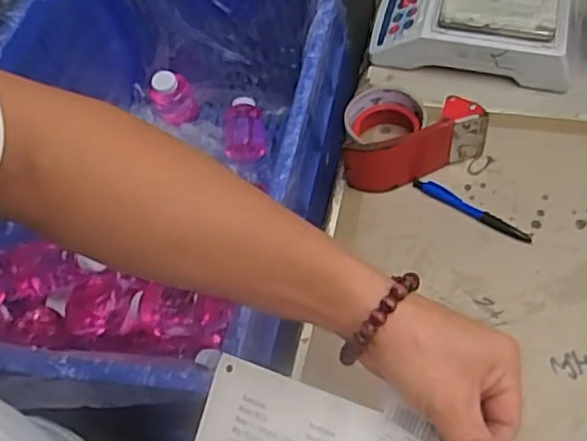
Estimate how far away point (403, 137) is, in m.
0.619
